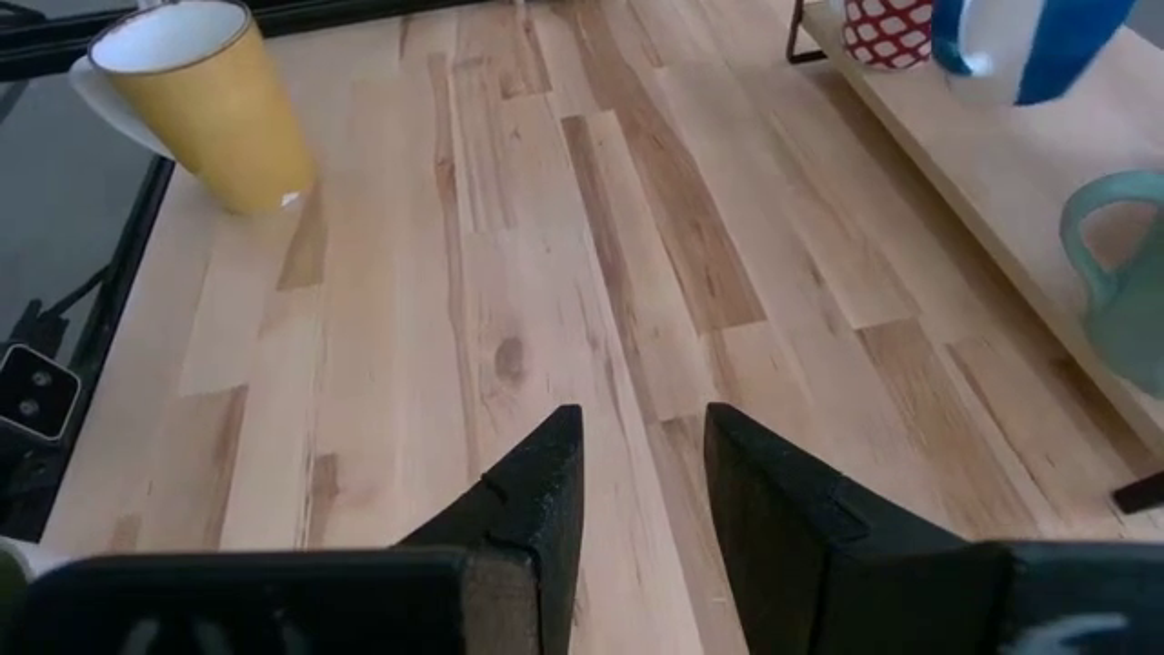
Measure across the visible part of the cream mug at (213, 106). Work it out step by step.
Real size ≈ 10.6 cm
Endpoints: (140, 143), (275, 75)
Apparent size = √((275 - 140)² + (143 - 75)²) = 151 px
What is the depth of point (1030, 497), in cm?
27.8
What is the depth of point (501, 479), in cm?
7.4
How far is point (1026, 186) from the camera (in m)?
0.334
